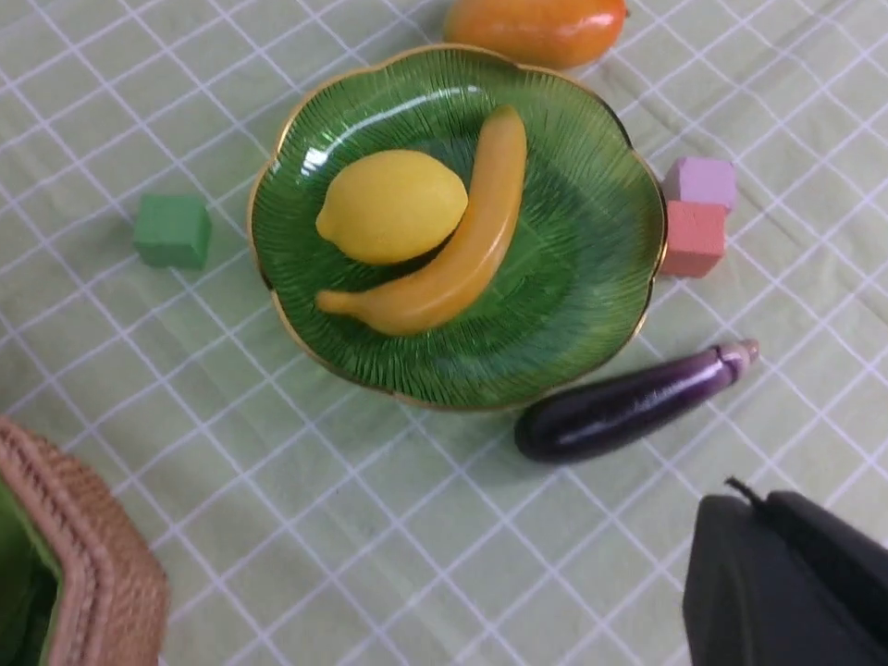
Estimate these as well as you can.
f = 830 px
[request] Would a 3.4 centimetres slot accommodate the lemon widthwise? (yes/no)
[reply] no
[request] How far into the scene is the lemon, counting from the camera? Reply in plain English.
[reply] 47.1 centimetres from the camera.
